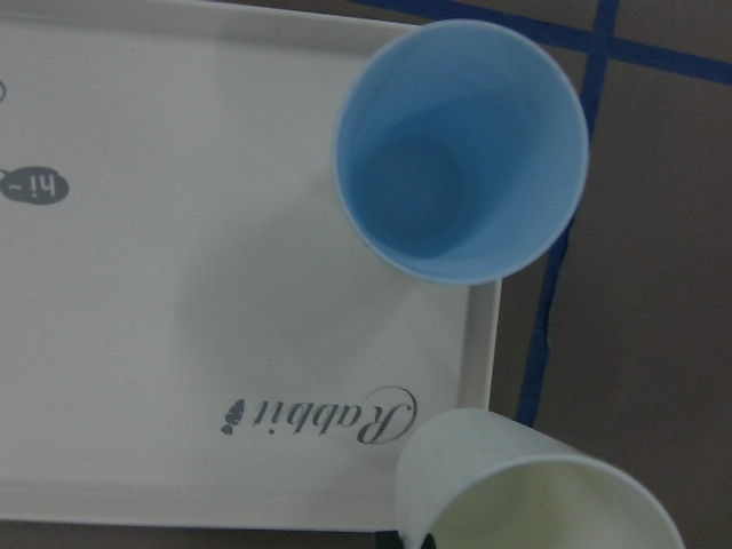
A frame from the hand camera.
Q: So is the spot at pixel (542, 207) further from the camera than 7.7 cm, would you say?
A) No B) Yes
A: B) Yes
Q: Estimate the camera's range to the spot at pixel (73, 252).
A) 43.3 cm B) 11.9 cm C) 22.7 cm
A: C) 22.7 cm
Q: What is the direct line distance between the spot at pixel (620, 125) and the spot at pixel (477, 309)?
A) 29.1 cm B) 11.0 cm C) 47.3 cm D) 17.9 cm
A: B) 11.0 cm
Q: Find the distance between the spot at pixel (85, 267) and the spot at pixel (542, 207).
A) 69.9 cm B) 36.2 cm C) 18.7 cm D) 135.2 cm
A: C) 18.7 cm
Q: How much distance separates the camera from the spot at pixel (589, 199)?
A) 8.8 cm B) 5.3 cm C) 14.9 cm D) 25.0 cm
A: D) 25.0 cm
Q: Between the spot at pixel (589, 199) and the spot at pixel (73, 252), what's the distance?
A) 13.7 cm B) 8.1 cm C) 23.2 cm
A: C) 23.2 cm
